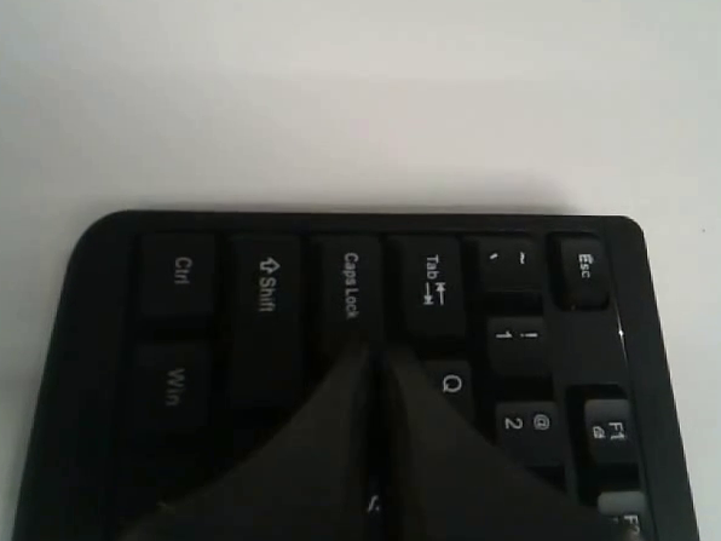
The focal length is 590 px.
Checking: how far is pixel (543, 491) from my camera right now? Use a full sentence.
From where the picture was taken, pixel (543, 491) is about 6.6 centimeters away.
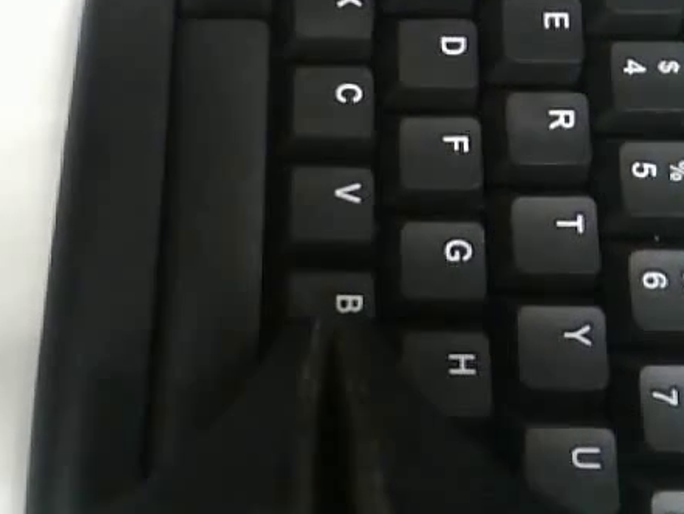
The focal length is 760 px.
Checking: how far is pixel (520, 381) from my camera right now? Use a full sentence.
From where the picture was taken, pixel (520, 381) is about 12.8 centimeters away.
